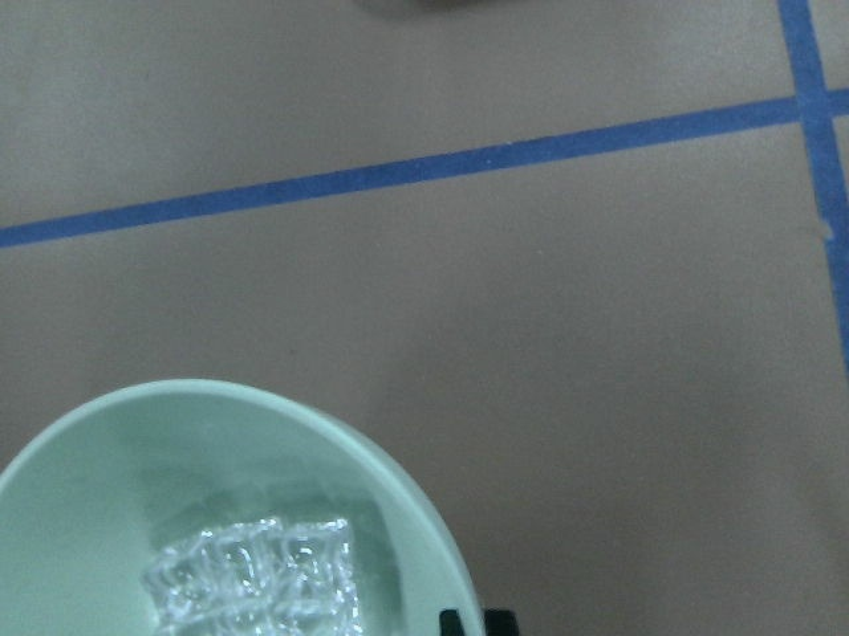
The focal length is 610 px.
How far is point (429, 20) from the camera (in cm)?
27.8
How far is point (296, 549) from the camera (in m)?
0.207
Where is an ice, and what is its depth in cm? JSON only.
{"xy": [279, 583], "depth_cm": 20.5}
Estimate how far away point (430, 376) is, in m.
0.259
